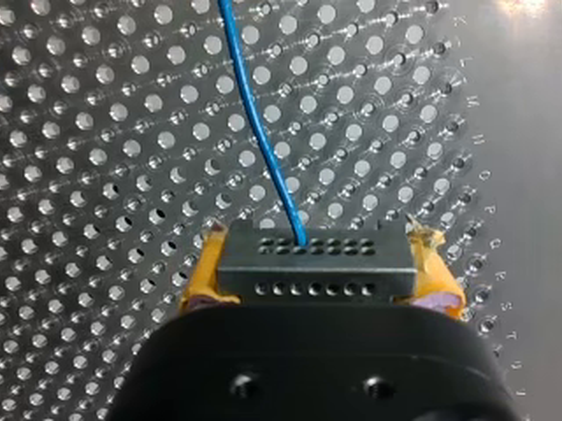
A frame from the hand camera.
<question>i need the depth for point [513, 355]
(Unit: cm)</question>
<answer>about 33.3cm</answer>
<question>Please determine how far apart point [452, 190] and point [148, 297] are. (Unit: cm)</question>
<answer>about 19.3cm</answer>
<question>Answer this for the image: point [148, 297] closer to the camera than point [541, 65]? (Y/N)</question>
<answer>N</answer>
